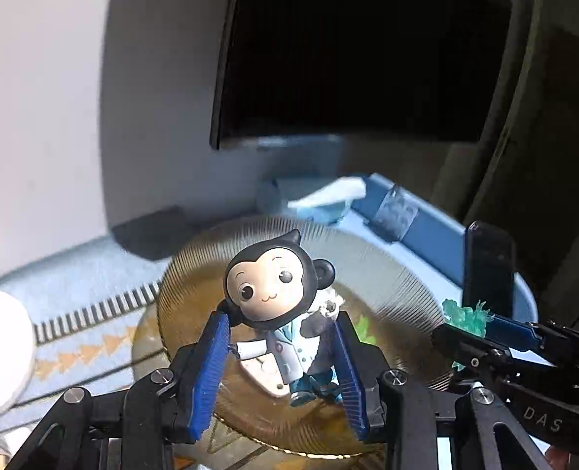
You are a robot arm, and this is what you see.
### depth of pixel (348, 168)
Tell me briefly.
Roughly 24.4 inches from the viewpoint.

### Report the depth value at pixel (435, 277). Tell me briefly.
Somewhere near 17.7 inches.

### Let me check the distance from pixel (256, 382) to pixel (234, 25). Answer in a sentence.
The distance is about 12.0 inches.

